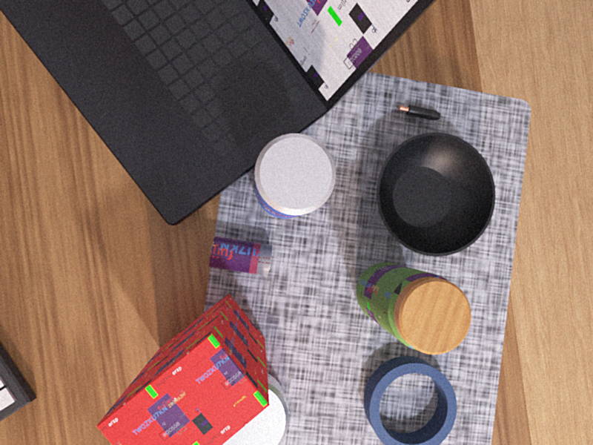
<question>Can you measure the bowl at (436,194) to the jar at (415,306)? Reply in plain English.</question>
<answer>The bowl at (436,194) and the jar at (415,306) sit about 18.1 cm from each other.</answer>
<question>How far into the scene is the plug at (420,112), counting from the camera? Reply in plain English.</question>
<answer>The plug at (420,112) has a depth from the camera of 44.0 cm.</answer>
<question>Now find how far the plug at (420,112) is from the box at (196,385). Reply in plain English.</question>
<answer>The box at (196,385) and the plug at (420,112) are 35.8 cm apart.</answer>
<question>What's the camera's distance to the box at (196,385)? Reply in plain English.</question>
<answer>From the lens, the box at (196,385) is about 26.0 cm away.</answer>
<question>Who's farther from the camera here, the point at (78,132) or the jar at (415,306)? Reply in plain English.</question>
<answer>Of the point at (78,132) and the jar at (415,306), the more distant from the viewpoint is the point at (78,132).</answer>
<question>Give me the range from the camera to the point at (138,77). Reply in plain English.</question>
<answer>Looking through the camera, the point at (138,77) is about 40.9 cm away.</answer>
<question>Quick one: depth of the bowl at (436,194)? Reply in plain English.</question>
<answer>The depth of the bowl at (436,194) is 44.8 cm.</answer>
